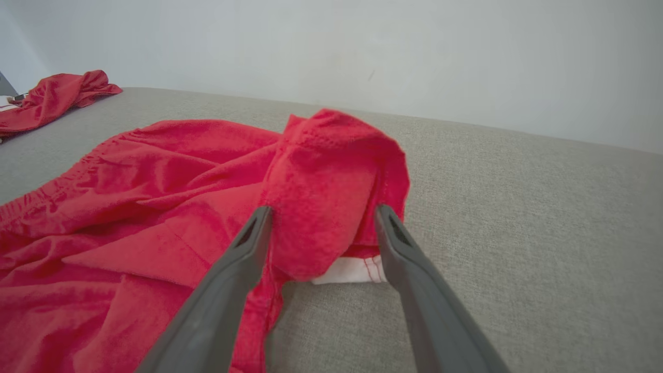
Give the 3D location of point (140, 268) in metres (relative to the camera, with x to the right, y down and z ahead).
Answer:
(-0.106, 0.046, 0.139)

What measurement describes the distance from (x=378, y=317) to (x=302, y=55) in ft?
1.611

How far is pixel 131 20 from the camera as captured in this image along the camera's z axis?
578mm

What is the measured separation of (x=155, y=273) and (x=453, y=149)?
26.5cm

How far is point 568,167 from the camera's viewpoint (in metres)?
0.234

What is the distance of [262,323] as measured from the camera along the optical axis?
0.124m

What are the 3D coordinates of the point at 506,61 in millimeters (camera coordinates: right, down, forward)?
(274, -194, 387)

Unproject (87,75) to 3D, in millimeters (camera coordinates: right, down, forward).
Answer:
(-401, -182, 402)

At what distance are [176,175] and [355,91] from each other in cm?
40.3

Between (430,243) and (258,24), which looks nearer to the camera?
(430,243)

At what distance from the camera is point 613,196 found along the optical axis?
200mm

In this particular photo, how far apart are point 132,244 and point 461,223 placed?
0.213m

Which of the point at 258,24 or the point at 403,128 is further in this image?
the point at 258,24

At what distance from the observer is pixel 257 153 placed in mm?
174

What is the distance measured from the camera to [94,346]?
0.369ft

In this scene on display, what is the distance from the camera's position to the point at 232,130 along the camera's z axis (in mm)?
201

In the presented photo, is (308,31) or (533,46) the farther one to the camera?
(308,31)

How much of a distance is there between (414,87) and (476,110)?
0.117 meters

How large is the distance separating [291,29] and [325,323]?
499mm

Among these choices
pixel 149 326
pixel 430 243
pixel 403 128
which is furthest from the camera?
pixel 403 128

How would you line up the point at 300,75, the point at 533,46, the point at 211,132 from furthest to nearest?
the point at 300,75 → the point at 533,46 → the point at 211,132

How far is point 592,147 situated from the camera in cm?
27.2

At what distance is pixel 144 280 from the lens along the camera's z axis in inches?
5.48
